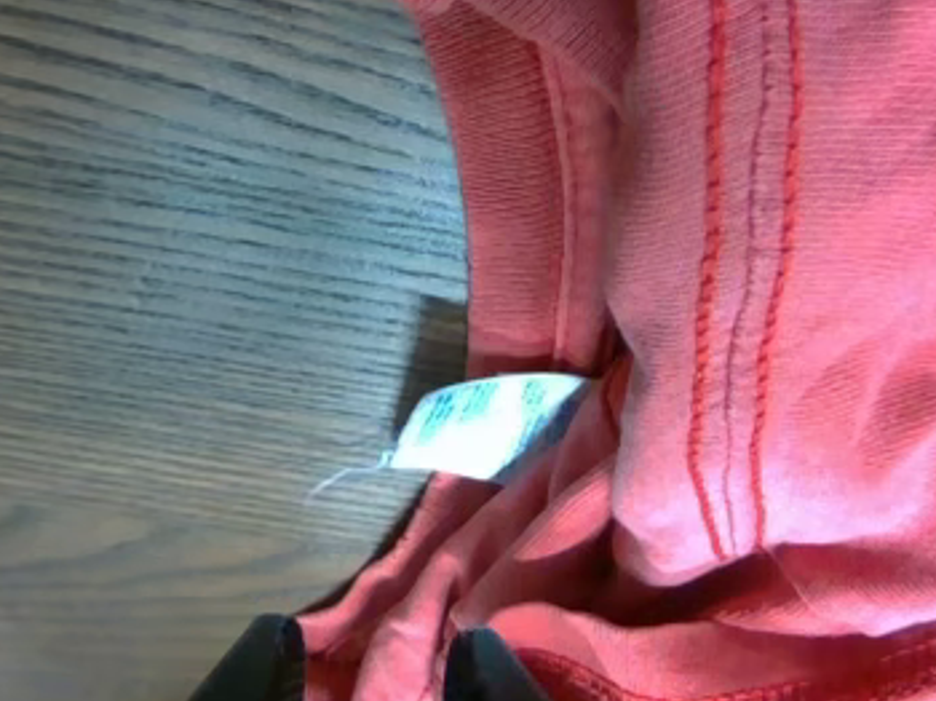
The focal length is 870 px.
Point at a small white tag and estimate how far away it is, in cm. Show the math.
Pixel: (480, 421)
Edge pixels: (400, 436), (568, 422)
Span in pixels = √((568 − 400)² + (436 − 422)²) = 169 px
Physical span ≈ 3.0 cm
Depth = focal length × physical span / span in pixels = 870 × 3.0 / 169 = 15.4 cm
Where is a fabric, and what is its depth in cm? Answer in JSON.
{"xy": [838, 92], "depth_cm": 9.4}
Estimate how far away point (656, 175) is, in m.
0.10
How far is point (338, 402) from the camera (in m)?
0.16
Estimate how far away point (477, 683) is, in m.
0.08
